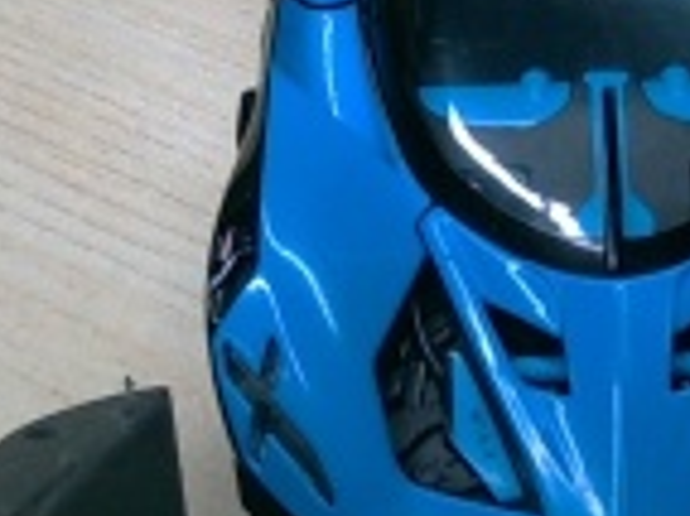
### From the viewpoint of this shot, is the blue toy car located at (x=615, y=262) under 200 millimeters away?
yes

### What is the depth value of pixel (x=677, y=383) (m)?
0.079 meters

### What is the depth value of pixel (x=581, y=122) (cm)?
8.3 centimeters

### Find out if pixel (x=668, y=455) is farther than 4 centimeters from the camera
yes

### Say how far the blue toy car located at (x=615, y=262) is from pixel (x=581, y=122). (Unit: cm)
1.2 centimeters

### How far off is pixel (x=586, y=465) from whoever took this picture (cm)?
7.8 centimeters

